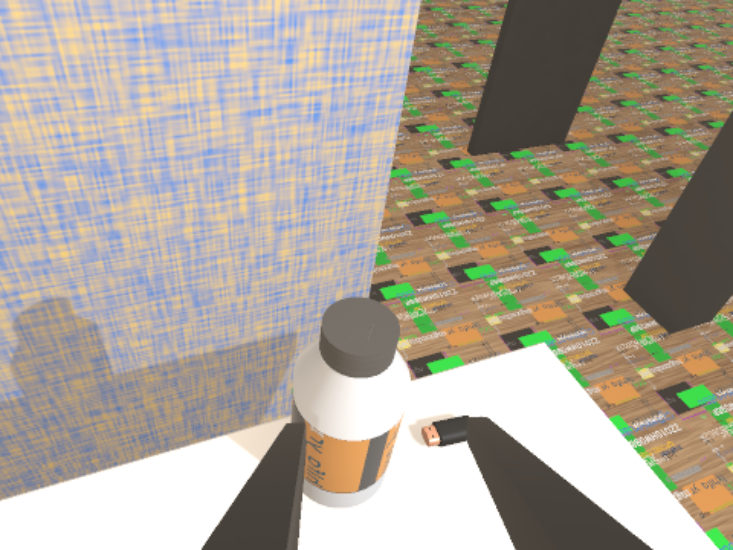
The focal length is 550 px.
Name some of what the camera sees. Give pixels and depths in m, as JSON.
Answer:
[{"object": "plug", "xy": [445, 431], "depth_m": 0.285}, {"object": "bottle", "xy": [350, 401], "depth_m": 0.208}]

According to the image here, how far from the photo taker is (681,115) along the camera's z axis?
2.330 m

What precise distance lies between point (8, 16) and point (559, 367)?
1.293 feet

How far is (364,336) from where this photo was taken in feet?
0.669

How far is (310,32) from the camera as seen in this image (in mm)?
404

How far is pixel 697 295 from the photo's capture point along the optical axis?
4.172 ft

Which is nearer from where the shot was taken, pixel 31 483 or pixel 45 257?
pixel 45 257

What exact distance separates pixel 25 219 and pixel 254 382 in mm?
333

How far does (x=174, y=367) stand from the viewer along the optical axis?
1.917 feet

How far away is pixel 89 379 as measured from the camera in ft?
1.784

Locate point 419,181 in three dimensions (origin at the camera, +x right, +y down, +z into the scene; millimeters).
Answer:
(164, -294, 1735)

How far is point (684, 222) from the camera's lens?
4.144 ft

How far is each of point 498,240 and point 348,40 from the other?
1199 mm

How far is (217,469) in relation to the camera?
0.264 metres

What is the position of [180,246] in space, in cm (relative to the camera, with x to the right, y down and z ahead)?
(-16.6, -2.5, 48.2)

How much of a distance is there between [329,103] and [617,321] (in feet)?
3.770
